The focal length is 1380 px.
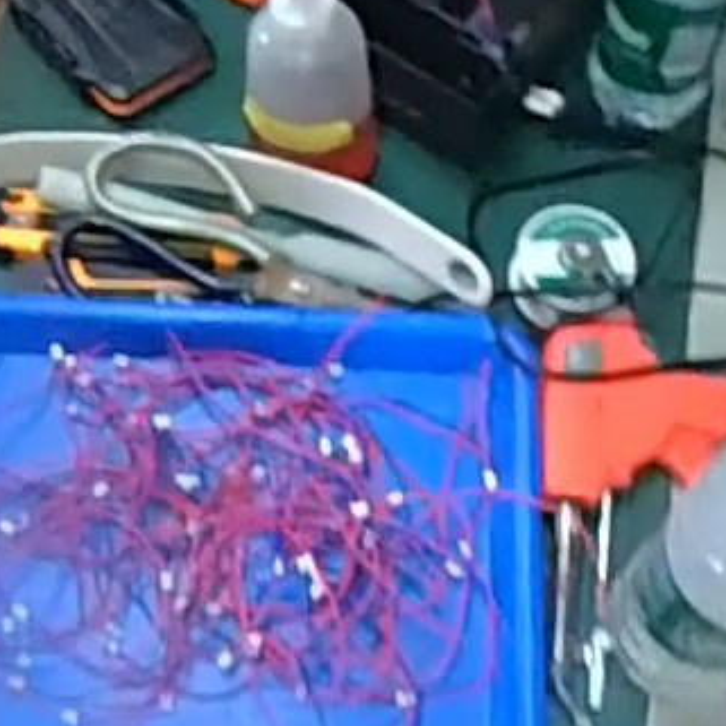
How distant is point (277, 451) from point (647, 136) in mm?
259

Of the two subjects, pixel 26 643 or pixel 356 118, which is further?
pixel 356 118

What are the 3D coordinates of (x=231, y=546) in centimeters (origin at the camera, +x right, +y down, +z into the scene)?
(-5.9, 8.3, 61.7)

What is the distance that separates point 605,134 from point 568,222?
7.5cm

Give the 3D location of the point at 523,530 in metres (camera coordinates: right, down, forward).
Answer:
(0.071, 0.075, 0.618)

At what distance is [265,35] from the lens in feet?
2.131

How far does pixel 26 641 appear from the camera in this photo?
0.600 meters

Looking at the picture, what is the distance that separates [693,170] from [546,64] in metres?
0.095

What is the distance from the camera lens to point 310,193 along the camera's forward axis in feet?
2.240

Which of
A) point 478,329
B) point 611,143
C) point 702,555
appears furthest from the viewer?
point 611,143

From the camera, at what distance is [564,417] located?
64.1 cm

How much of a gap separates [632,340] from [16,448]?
294 mm

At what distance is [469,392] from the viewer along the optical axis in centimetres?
65.9

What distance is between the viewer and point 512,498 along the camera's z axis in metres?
0.619

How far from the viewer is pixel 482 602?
615 millimetres

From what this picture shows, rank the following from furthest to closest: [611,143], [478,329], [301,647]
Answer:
1. [611,143]
2. [478,329]
3. [301,647]

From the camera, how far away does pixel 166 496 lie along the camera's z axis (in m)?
0.626

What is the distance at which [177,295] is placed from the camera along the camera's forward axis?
2.191ft

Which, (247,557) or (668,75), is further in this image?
(668,75)

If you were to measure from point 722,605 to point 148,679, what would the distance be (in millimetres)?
248

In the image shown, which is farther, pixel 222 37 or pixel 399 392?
pixel 222 37

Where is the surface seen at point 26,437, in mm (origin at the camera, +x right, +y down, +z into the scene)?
(-161, 36, 650)

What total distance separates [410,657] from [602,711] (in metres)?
0.085
